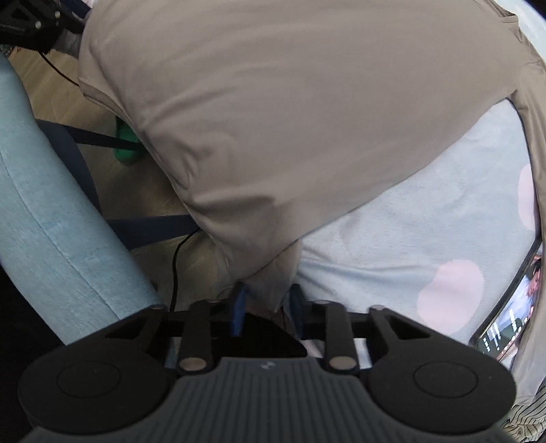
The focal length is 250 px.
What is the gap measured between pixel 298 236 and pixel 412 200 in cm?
9.3

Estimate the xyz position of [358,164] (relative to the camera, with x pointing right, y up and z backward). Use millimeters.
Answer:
(65, 47, -172)

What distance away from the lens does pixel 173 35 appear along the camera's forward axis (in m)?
0.17

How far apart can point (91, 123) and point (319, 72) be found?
0.88 metres

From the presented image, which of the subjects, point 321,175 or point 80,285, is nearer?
point 80,285

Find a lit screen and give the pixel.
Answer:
[509, 306]

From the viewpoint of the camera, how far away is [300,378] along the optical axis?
5.2cm

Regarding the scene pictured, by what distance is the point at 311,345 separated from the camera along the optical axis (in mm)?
186

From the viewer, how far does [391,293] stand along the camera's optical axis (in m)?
0.18

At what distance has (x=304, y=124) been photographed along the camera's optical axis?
171 millimetres

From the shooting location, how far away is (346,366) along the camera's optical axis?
0.182 ft

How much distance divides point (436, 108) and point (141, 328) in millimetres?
249

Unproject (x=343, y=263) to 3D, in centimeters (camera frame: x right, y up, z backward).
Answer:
(5.5, -2.5, -17.8)

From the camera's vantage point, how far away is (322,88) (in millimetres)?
167

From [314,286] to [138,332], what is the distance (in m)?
0.13

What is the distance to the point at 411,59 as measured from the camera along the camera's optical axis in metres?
0.16

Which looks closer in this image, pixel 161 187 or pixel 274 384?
pixel 274 384

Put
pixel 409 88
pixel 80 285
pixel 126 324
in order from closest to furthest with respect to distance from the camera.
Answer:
1. pixel 126 324
2. pixel 80 285
3. pixel 409 88
